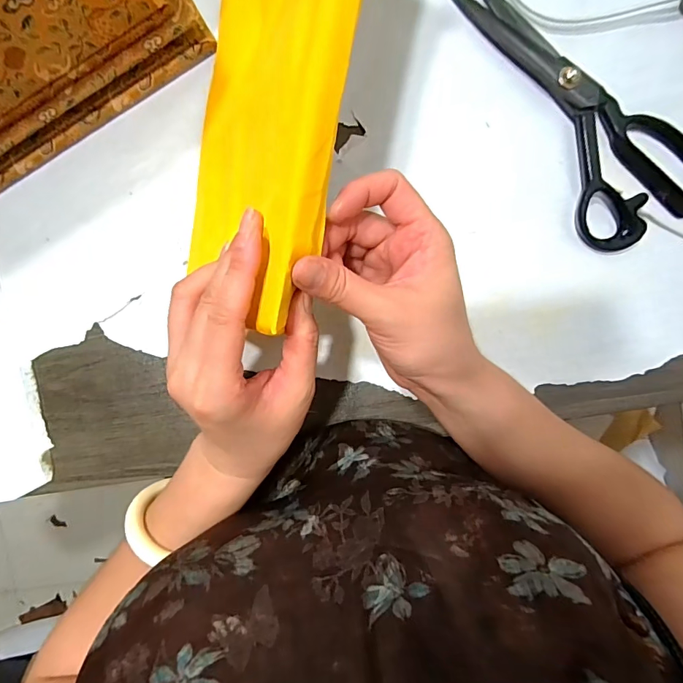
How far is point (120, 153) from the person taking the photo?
0.32 m

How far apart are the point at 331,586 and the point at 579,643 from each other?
102 mm

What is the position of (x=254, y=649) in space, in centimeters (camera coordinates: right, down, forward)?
(-3.8, 13.4, 17.6)

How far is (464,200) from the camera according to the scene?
323mm

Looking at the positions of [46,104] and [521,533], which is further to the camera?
[46,104]

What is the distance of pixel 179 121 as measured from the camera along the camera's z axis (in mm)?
319

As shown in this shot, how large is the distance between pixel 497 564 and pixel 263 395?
0.14 metres

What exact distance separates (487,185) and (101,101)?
0.30 meters

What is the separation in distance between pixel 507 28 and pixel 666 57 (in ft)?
0.41

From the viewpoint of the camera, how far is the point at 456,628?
17.0cm

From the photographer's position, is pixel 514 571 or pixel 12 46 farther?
pixel 12 46

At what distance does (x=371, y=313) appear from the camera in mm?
216

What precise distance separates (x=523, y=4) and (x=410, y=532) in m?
0.37

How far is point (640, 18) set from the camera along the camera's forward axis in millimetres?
310

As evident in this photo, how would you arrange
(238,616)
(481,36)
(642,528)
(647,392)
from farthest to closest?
(647,392)
(481,36)
(642,528)
(238,616)

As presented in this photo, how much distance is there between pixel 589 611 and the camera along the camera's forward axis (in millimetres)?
166

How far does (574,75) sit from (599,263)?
13.4cm

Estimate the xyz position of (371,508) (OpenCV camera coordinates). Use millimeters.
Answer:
(16, 93, 229)

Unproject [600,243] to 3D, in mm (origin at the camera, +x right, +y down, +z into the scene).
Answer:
(194, -74, 317)

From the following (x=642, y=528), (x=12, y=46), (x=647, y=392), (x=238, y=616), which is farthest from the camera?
(x=647, y=392)

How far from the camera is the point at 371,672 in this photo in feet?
0.52

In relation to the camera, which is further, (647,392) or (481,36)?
(647,392)

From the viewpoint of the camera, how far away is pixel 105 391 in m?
0.34
